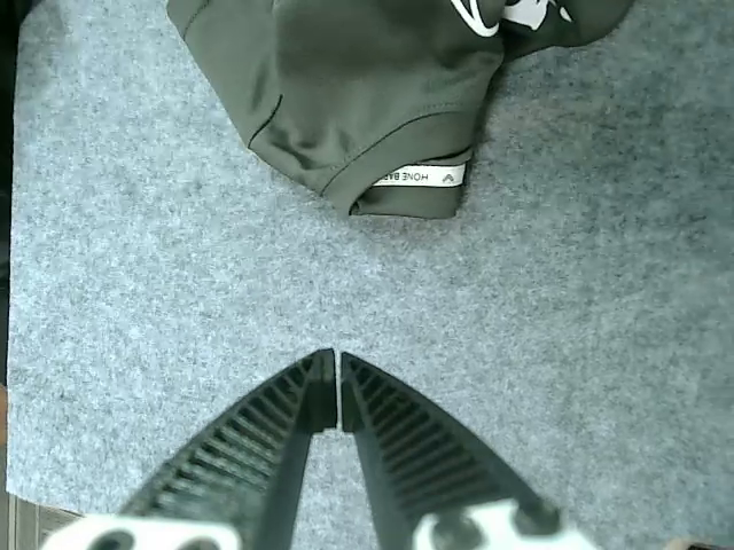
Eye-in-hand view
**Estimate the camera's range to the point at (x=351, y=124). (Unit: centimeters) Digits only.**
26.1

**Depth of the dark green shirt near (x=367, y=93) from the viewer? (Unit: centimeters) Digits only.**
25.3

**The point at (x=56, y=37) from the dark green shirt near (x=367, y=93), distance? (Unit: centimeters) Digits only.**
23.8

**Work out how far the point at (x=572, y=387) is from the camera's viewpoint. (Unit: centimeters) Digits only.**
25.9

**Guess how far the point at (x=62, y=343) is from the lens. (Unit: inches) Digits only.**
14.3

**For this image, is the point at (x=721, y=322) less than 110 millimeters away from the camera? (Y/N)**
N

